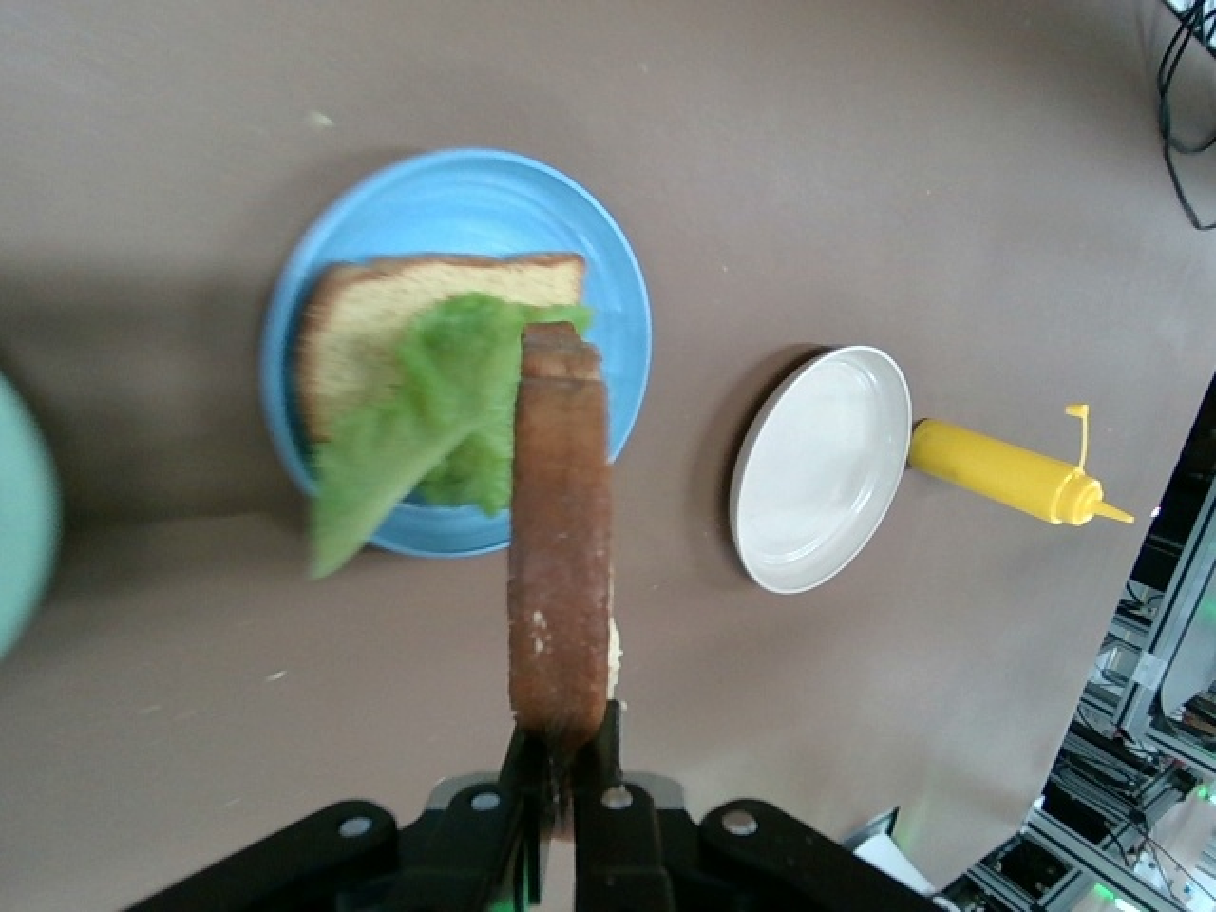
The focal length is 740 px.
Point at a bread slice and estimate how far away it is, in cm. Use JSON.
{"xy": [559, 588], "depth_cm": 11.8}
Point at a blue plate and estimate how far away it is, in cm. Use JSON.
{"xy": [458, 200], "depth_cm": 34.4}
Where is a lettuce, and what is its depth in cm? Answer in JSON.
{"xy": [437, 437], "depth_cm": 34.0}
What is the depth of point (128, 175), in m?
0.275
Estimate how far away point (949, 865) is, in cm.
120.2
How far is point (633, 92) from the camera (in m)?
0.390
